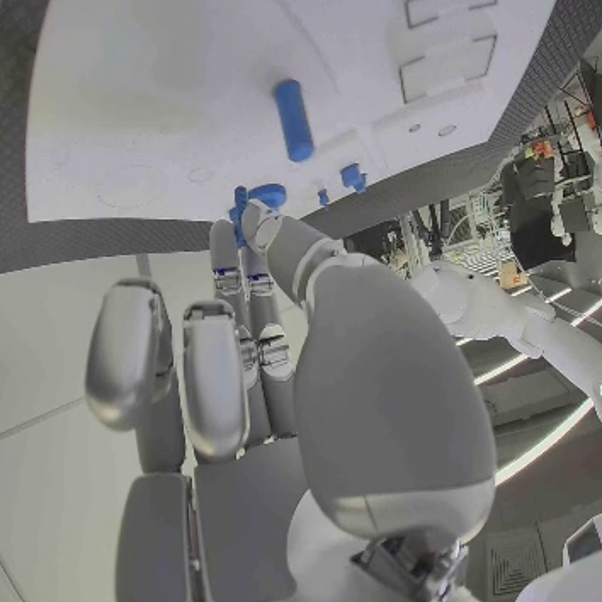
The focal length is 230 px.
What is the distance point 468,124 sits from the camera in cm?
19.5

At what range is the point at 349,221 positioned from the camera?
0.576m

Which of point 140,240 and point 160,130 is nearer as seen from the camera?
point 160,130

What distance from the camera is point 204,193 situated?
0.743 ft

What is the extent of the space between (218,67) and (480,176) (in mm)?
588

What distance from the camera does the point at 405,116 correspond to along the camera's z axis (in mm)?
174

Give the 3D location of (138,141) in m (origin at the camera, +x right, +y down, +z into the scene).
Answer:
(-0.112, -0.086, 0.120)

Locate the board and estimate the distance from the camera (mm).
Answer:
(169,82), 91 mm

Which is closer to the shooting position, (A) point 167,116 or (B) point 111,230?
(A) point 167,116

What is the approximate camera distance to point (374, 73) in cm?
12.5

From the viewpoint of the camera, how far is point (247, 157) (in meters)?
0.191

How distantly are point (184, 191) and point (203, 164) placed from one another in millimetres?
44

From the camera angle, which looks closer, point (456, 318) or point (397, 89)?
point (397, 89)

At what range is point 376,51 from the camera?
10.7 cm

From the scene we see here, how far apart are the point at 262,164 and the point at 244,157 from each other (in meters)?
0.026

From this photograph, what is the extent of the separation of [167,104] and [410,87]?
6.15 inches

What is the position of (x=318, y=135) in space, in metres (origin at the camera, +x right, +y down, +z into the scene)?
(0.015, -0.120, 0.186)

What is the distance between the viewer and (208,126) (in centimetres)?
13.7
